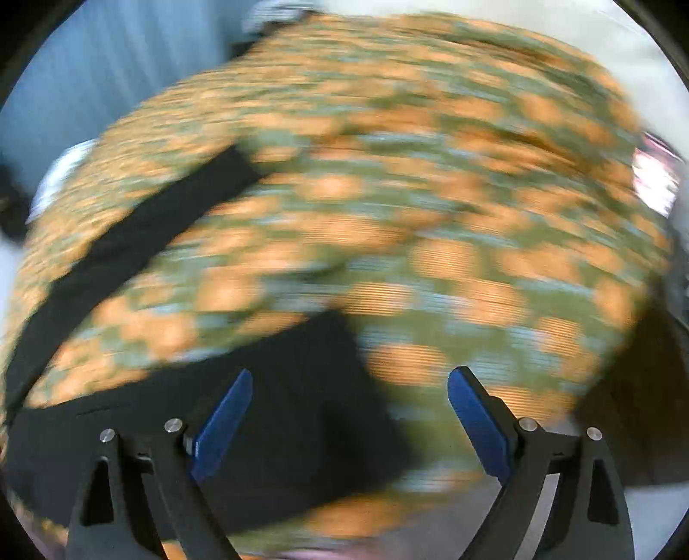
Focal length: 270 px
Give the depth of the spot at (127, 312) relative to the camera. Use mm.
about 237 millimetres
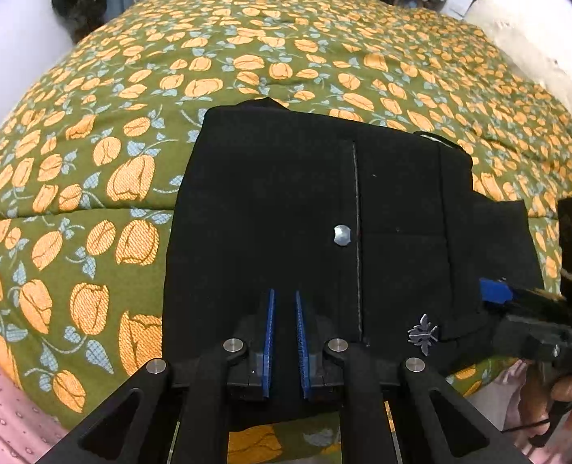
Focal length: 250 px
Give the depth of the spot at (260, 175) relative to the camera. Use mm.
about 164 millimetres
